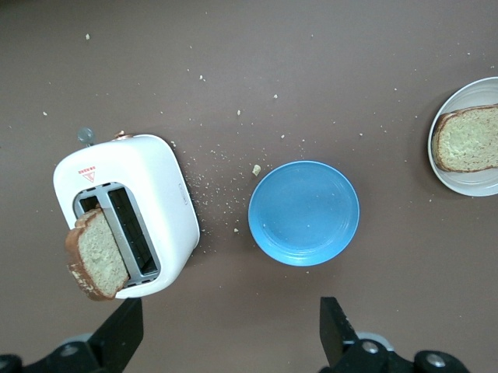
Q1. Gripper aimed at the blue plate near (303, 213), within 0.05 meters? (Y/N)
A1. N

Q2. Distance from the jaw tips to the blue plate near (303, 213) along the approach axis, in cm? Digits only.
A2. 39.2

